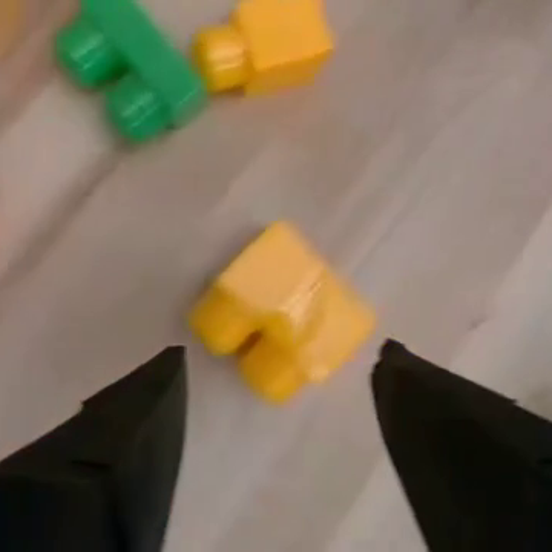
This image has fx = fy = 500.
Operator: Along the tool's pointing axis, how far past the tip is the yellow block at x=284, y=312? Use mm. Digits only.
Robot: 92
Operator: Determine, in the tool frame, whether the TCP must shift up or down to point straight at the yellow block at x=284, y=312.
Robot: down
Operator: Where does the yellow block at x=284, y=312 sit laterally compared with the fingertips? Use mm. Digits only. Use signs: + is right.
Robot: 12
